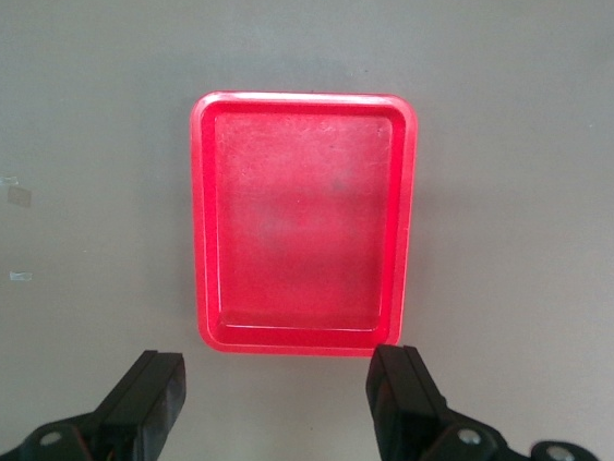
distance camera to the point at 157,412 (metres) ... 0.156
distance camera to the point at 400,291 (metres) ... 0.537
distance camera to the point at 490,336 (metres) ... 0.577
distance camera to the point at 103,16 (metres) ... 0.491
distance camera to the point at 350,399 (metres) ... 0.607
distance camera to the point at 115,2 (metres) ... 0.487
